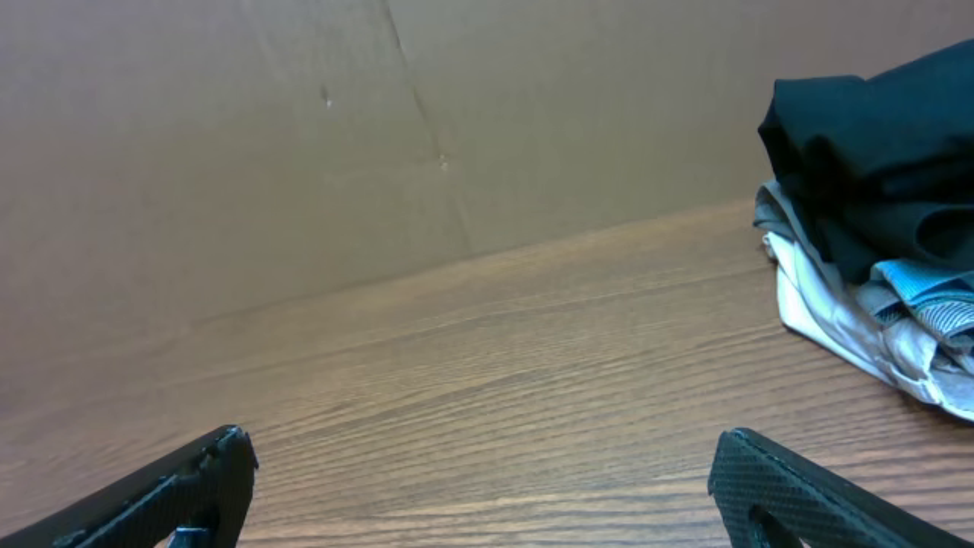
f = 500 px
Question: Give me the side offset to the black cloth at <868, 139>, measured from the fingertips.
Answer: Right 19.4 centimetres.

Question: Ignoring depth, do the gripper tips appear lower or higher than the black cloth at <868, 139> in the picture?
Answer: Lower.

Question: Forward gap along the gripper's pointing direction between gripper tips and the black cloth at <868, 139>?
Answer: Around 18.3 centimetres.

